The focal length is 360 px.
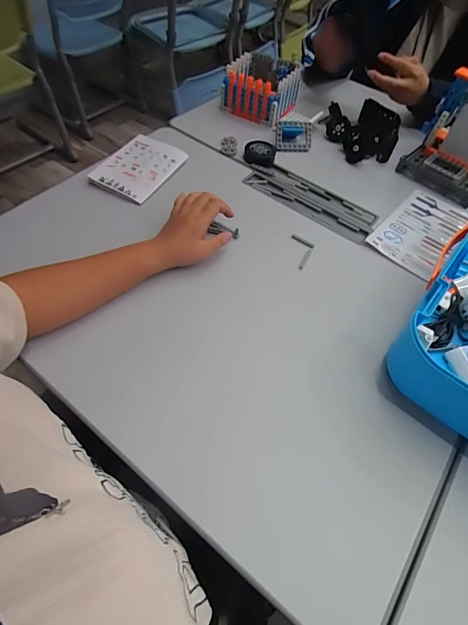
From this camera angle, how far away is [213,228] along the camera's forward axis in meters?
0.569

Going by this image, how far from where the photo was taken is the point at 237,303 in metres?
0.505

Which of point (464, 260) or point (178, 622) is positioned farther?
point (464, 260)

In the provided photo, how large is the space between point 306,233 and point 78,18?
1.368m

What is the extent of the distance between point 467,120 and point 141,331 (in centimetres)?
63.1

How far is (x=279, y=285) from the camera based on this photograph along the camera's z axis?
1.686ft

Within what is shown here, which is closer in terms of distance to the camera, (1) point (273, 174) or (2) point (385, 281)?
(2) point (385, 281)

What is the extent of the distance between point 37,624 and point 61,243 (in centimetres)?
56.5

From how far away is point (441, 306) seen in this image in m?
0.481

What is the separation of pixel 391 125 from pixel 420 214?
0.216 metres

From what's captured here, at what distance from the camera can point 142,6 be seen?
59.61 inches

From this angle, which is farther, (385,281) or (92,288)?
(385,281)

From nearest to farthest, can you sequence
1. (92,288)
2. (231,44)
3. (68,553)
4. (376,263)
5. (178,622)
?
(68,553), (178,622), (92,288), (376,263), (231,44)

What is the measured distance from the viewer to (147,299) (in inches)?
19.56

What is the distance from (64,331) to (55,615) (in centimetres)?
34.0

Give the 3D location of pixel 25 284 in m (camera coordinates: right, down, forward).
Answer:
(-0.241, -0.032, 0.416)

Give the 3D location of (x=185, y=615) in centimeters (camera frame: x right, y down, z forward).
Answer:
(-3.3, 20.5, 24.3)

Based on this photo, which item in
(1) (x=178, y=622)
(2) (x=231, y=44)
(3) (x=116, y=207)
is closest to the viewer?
(1) (x=178, y=622)

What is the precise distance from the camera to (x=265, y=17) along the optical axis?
5.815ft

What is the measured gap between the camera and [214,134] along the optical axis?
0.719 m

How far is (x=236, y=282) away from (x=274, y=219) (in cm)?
15.0

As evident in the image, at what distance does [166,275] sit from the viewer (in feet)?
1.651

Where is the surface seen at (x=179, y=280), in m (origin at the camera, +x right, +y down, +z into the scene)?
(-0.077, -0.046, 0.507)
